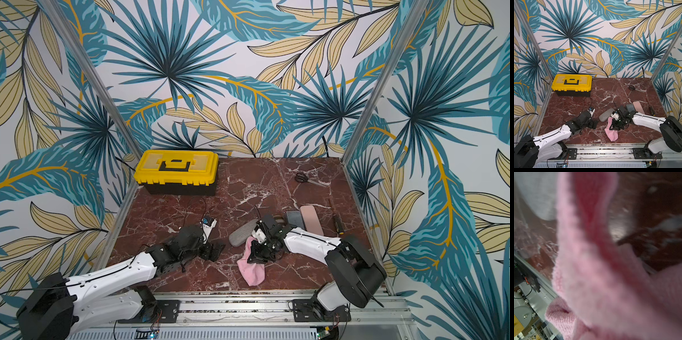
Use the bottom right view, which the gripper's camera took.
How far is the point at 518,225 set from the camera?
215mm

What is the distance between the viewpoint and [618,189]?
7.0 cm

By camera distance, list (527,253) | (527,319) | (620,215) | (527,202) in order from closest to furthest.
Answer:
1. (620,215)
2. (527,202)
3. (527,253)
4. (527,319)

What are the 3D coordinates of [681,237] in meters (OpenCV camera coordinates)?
(0.048, -0.010, 0.061)

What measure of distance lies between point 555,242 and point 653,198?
0.128m

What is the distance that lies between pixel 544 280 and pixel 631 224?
269 mm

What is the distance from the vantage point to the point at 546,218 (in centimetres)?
13.5

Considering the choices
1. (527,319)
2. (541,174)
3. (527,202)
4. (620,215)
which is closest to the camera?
(620,215)

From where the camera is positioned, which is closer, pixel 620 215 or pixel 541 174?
pixel 620 215

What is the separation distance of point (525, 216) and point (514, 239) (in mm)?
152

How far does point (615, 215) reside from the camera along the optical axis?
0.079 m

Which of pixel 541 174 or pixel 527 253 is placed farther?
pixel 527 253

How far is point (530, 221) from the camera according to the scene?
0.171m

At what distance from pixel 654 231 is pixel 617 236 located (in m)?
0.027

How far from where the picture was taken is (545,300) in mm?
363

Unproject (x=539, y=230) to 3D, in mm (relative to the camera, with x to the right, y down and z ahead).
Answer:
(-94, -39, 164)

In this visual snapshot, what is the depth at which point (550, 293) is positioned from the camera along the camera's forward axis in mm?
290

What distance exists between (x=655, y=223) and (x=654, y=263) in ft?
0.089

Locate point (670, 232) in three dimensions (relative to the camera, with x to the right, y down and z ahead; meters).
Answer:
(0.043, -0.013, 0.063)

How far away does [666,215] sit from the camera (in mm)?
61

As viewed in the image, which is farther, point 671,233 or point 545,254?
point 545,254

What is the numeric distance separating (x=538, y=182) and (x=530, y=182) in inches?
0.82

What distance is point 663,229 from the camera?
65mm
